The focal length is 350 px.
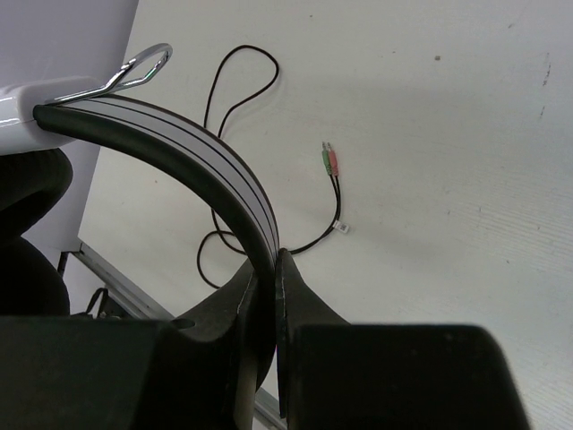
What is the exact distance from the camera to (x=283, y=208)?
509 millimetres

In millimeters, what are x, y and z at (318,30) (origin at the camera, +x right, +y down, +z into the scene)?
(46, -275, 503)

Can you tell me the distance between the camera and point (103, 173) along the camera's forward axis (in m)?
0.81

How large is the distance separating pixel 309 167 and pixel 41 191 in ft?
1.25

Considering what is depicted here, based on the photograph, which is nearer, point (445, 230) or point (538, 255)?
point (538, 255)

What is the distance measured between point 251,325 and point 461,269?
35.5 centimetres

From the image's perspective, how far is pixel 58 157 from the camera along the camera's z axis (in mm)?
135

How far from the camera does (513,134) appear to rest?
1.160 ft

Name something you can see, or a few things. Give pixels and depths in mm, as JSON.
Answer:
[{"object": "headphones", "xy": [210, 161], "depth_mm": 108}]

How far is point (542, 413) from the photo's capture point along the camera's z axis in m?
0.32

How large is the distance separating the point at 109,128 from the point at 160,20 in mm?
788

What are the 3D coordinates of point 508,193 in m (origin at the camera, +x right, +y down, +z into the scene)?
(0.224, -0.027, 0.352)

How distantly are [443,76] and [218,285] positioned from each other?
430mm

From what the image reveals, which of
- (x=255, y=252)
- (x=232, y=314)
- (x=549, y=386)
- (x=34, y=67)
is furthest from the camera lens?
(x=34, y=67)

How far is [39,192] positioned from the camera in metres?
0.14

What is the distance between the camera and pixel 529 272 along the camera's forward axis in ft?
1.10

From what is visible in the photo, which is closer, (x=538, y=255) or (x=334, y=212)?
(x=538, y=255)

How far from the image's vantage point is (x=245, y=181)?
0.393ft
